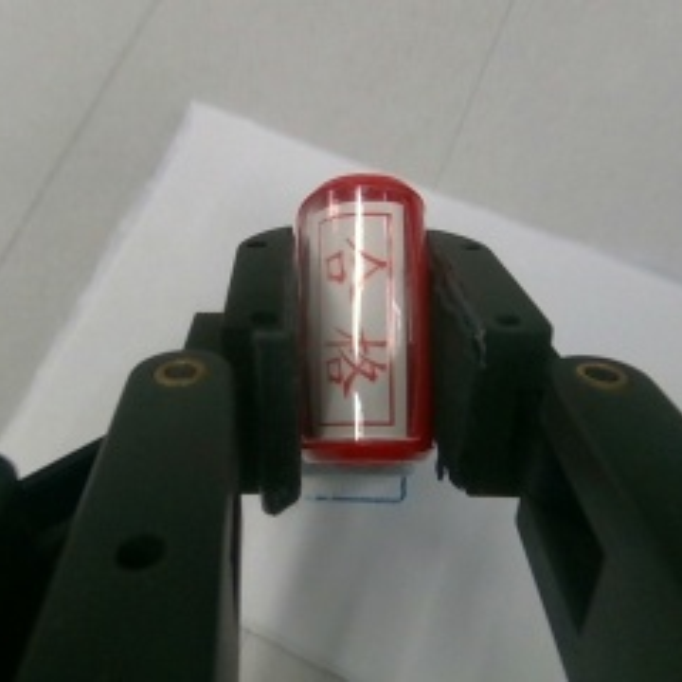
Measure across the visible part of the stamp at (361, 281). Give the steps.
Physical span ~ 4.8 cm
Opposite edges: (359, 174), (366, 461)
Span in the image = sqrt((366 - 359)**2 + (461 - 174)**2) = 287 px
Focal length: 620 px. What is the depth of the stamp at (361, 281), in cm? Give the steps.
Depth = focal length * physical span / span in the image = 620 * 4.8 / 287 = 10.4 cm
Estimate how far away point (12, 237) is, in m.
0.154
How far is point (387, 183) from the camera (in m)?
0.105
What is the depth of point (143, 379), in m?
0.077
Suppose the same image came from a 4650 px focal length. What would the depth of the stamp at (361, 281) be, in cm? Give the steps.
Depth = focal length * physical span / span in the image = 4650 * 4.8 / 287 = 77.8 cm
